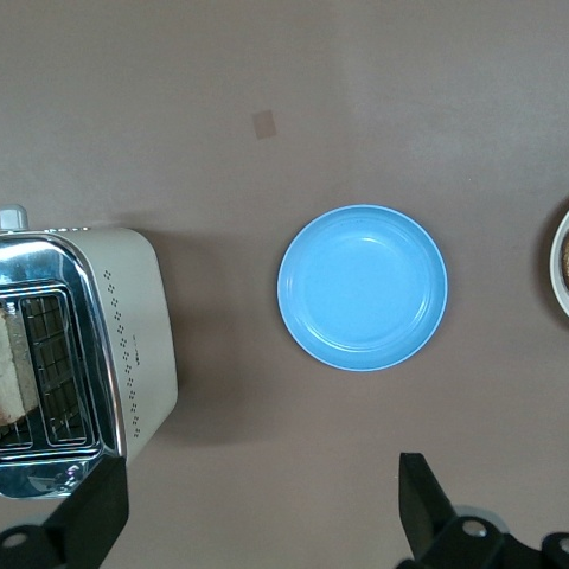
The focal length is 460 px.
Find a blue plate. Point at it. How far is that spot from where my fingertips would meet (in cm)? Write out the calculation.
Where the fingertips would meet: pixel (266, 463), depth: about 16.4 cm
Blue plate: pixel (364, 273), depth: about 55.3 cm
Ahead = object depth - fingertip depth = 55.3 - 16.4 = 38.9 cm
Right of the fingertips: about 9.3 cm
Down from the fingertips: about -8.2 cm
Total distance = sqrt(ahead^2 + right^2 + down^2) = sqrt(38.9^2 + 9.3^2 + (-8.2)^2) = 40.8 cm
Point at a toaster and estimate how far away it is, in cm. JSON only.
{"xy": [84, 293], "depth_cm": 39.7}
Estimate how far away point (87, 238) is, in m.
0.435
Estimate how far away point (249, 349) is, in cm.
58.5
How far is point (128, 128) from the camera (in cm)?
54.9
